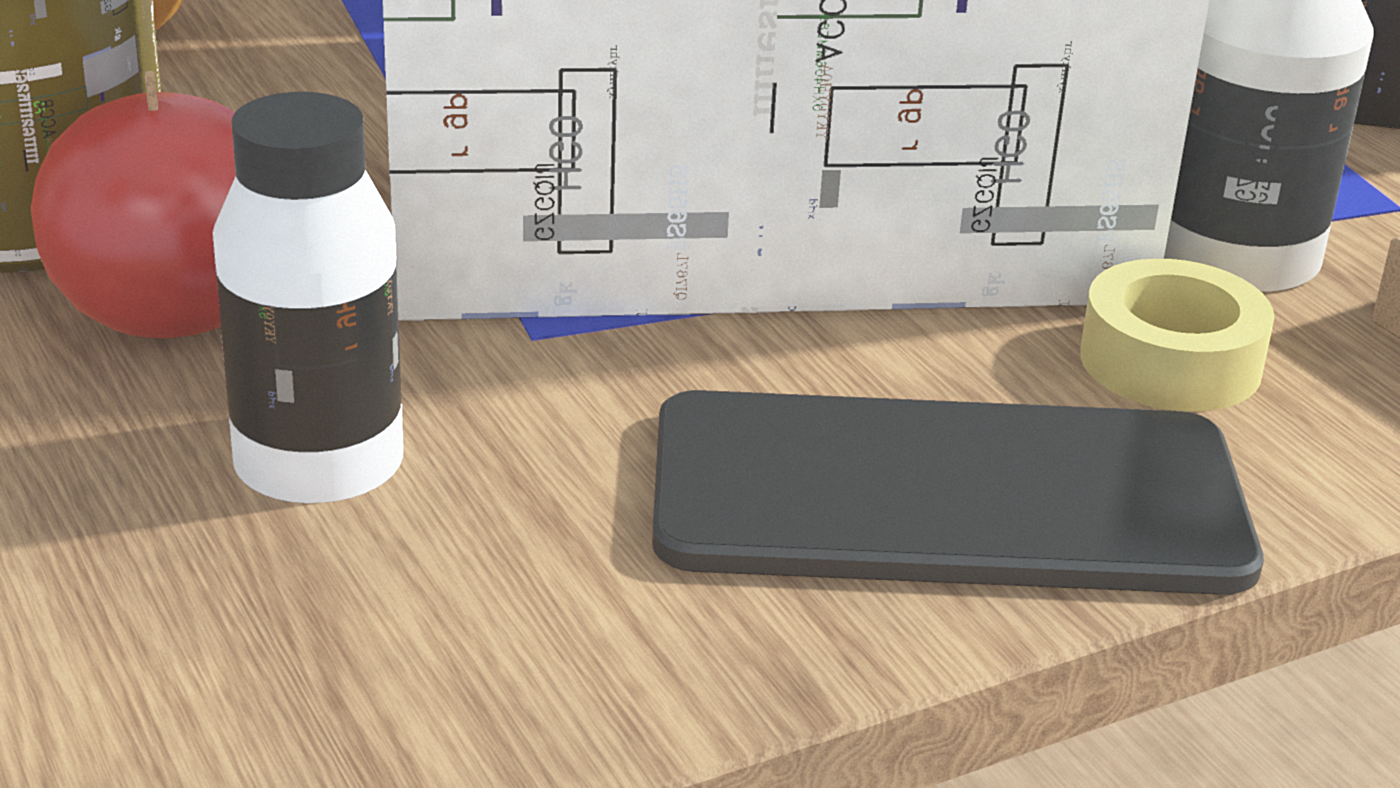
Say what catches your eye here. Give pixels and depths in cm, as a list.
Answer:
- phone (950, 493): 54.3 cm

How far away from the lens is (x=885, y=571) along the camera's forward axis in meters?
0.522

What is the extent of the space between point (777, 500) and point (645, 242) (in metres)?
0.104

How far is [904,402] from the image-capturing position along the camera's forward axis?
0.577m

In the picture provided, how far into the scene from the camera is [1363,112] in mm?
745

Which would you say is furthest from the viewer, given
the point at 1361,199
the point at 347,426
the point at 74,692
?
the point at 1361,199

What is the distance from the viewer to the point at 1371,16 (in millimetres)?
727

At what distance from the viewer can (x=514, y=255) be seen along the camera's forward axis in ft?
1.989

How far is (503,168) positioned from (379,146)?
12.6 cm

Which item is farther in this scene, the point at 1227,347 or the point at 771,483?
the point at 1227,347

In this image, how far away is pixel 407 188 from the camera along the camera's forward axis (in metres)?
0.592

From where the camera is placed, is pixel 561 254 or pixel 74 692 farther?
pixel 561 254

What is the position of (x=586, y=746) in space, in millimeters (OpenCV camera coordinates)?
(-24, 75, 472)

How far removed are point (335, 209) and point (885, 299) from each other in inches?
7.17

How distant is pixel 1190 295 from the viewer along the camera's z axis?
2.035 ft

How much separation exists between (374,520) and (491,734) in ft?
0.274

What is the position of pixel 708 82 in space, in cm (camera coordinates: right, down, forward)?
(0.2, -8.2, 58.5)

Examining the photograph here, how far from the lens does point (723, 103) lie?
589 mm
